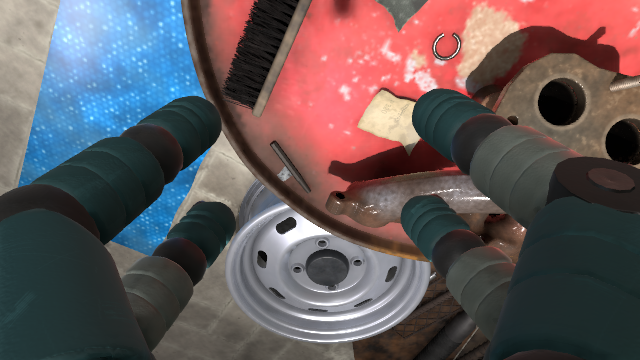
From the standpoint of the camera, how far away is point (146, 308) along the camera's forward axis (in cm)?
10.0

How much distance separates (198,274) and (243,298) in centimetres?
70.2

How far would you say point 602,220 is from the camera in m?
0.062

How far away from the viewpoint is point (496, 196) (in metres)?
0.087

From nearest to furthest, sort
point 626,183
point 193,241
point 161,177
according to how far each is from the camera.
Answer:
1. point 626,183
2. point 161,177
3. point 193,241

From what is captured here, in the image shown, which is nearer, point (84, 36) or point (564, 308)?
point (564, 308)

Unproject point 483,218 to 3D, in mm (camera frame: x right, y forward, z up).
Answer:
(178, 443, -42)

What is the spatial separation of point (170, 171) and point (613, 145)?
16.40 inches

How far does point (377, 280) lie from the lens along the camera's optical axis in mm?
770

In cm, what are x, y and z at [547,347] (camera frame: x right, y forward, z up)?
(2.6, 4.7, -1.9)

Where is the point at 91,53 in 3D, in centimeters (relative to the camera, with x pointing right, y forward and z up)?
(-37.7, 67.2, 20.9)

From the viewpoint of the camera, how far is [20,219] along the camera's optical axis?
0.065 meters

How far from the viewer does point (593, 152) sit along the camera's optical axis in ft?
1.092

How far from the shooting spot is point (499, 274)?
0.103m

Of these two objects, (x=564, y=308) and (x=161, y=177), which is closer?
(x=564, y=308)

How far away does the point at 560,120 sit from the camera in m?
0.358

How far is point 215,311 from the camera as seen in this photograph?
1.022 metres

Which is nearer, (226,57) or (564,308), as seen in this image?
(564,308)

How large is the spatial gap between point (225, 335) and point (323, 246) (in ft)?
1.651

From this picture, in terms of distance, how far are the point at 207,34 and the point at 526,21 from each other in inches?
11.82

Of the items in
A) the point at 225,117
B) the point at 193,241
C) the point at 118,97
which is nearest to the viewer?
the point at 193,241

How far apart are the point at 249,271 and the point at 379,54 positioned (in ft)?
1.736

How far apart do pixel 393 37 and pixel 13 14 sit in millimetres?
624
